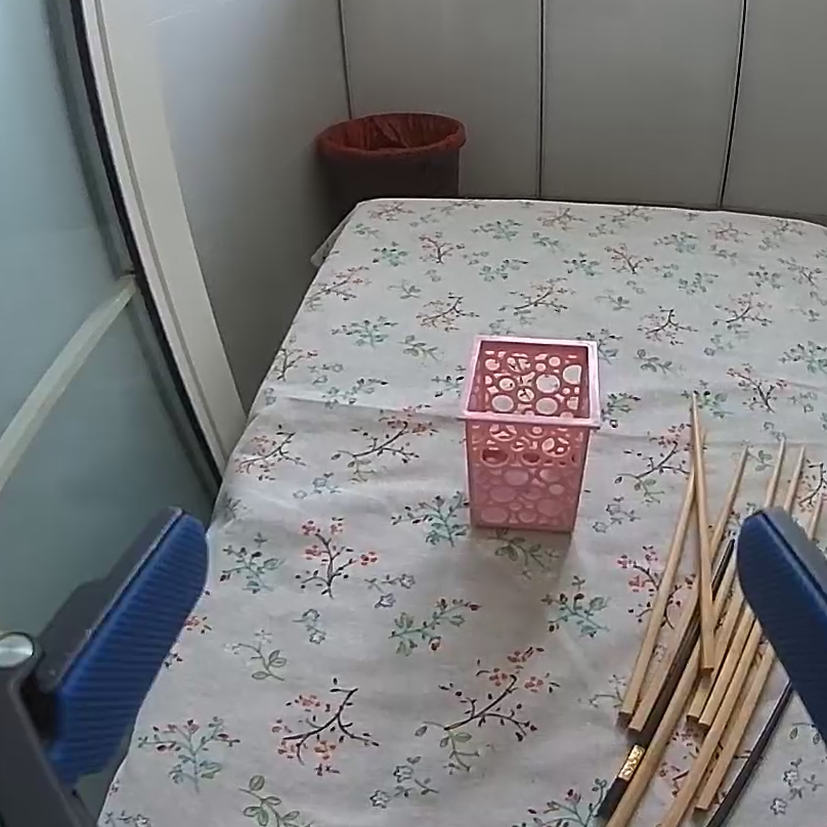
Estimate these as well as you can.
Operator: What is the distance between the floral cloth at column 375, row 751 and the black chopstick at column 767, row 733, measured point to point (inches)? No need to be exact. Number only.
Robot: 8
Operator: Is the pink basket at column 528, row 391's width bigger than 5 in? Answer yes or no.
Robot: no
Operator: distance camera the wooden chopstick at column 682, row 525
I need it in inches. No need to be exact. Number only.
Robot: 15
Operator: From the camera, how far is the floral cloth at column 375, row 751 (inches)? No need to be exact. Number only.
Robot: 11
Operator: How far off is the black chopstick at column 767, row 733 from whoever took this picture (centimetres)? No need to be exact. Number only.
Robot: 26
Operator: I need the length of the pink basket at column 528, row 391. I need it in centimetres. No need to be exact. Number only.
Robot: 12
